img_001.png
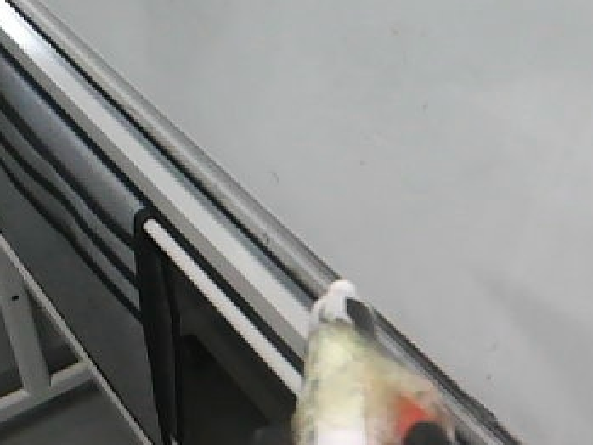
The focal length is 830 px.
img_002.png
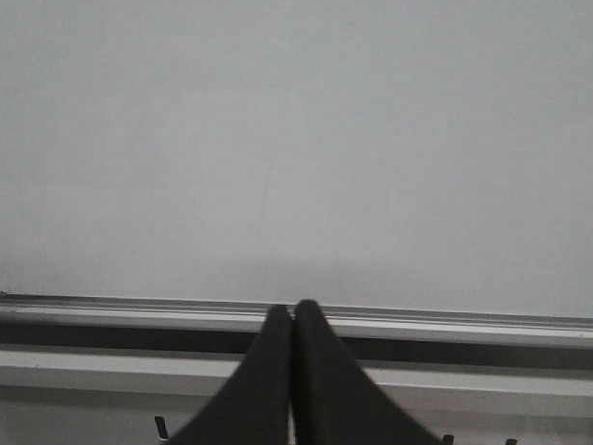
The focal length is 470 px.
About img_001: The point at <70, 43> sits 0.565 m from the camera.
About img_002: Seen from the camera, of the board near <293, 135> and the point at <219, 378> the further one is the point at <219, 378>.
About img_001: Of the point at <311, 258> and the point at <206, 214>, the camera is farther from the point at <206, 214>.
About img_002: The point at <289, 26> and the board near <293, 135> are 0.049 m apart.
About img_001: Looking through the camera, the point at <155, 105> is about 0.491 m away.
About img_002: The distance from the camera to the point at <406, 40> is 0.206 m.
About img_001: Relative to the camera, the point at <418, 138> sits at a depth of 0.297 m.
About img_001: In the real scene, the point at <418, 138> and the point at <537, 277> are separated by 0.066 m, point to point.
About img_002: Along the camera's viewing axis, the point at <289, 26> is 0.208 m out.
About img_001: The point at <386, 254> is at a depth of 0.340 m.
